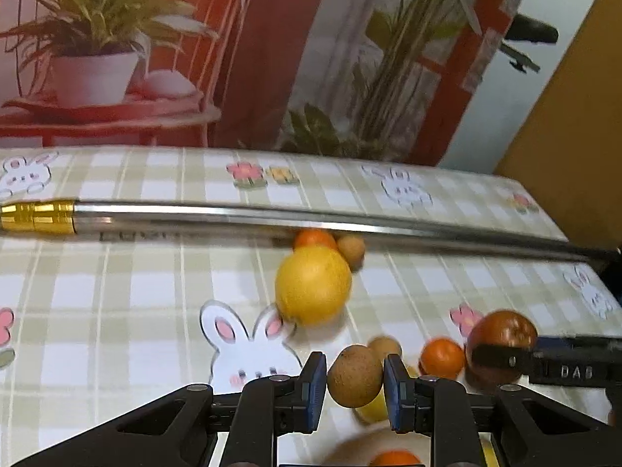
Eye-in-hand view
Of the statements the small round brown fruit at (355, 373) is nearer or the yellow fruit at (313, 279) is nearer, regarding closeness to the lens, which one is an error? the yellow fruit is nearer
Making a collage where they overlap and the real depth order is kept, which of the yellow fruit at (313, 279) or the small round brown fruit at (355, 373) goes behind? the yellow fruit
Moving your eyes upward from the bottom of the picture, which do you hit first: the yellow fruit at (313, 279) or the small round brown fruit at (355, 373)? the small round brown fruit
